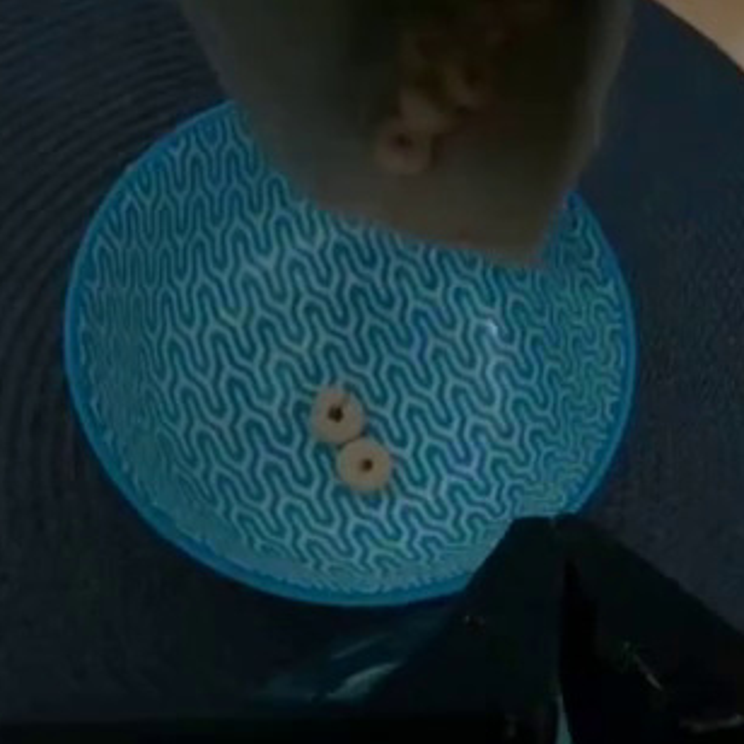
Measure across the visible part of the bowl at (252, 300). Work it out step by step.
True size ≈ 11.7 cm
Edges: (69, 300), (617, 446)
Size in the image = √((617 − 69)² + (446 − 300)²) = 567 px
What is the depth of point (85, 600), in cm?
19.1
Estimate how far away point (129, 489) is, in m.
0.147
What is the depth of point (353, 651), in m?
0.199
